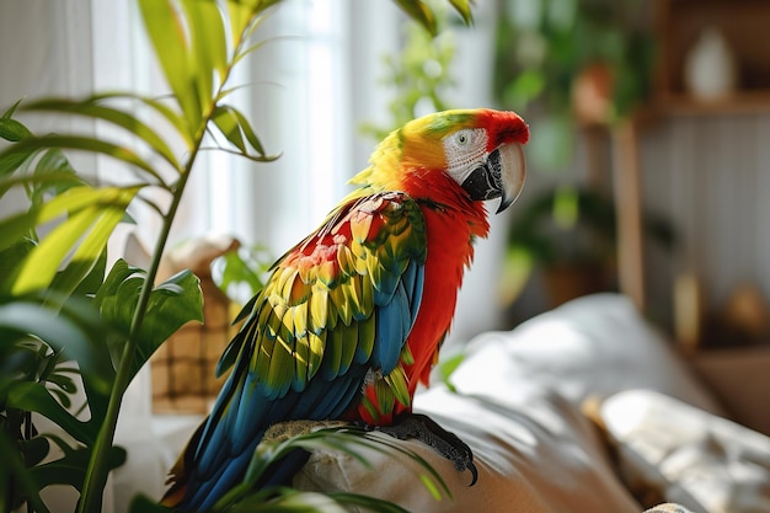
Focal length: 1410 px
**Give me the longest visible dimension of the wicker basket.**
0.27 m

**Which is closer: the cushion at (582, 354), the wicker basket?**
the wicker basket

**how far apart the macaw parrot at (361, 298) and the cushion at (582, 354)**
1.06 m

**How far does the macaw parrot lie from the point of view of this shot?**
1.67 m

